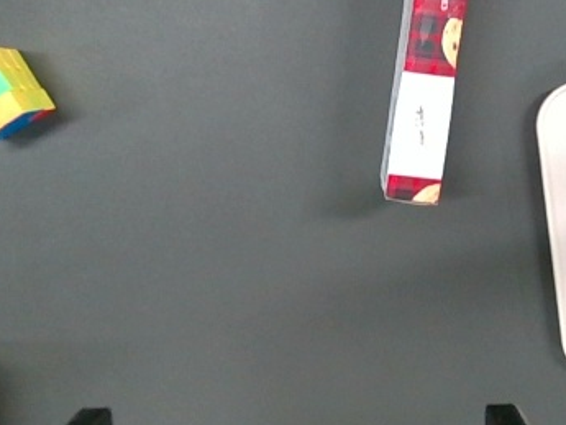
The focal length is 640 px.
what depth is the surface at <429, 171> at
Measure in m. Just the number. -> 0.445
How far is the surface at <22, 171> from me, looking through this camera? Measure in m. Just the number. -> 0.554
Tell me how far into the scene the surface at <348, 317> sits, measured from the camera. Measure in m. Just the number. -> 0.565
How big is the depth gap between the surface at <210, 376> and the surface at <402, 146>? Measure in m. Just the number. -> 0.145
